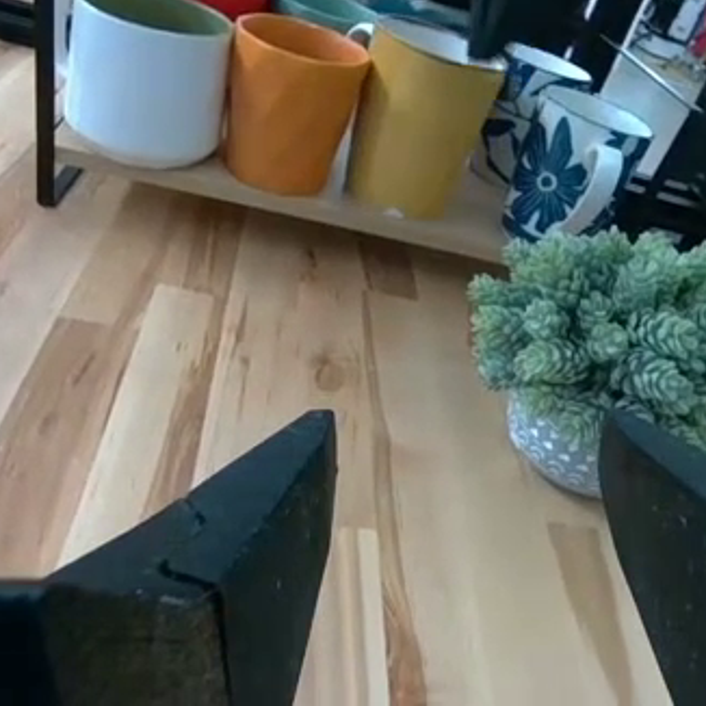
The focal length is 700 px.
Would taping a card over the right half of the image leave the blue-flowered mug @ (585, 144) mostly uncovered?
no
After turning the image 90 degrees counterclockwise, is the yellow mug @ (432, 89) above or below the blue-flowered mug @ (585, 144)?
below
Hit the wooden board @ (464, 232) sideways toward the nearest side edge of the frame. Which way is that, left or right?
right
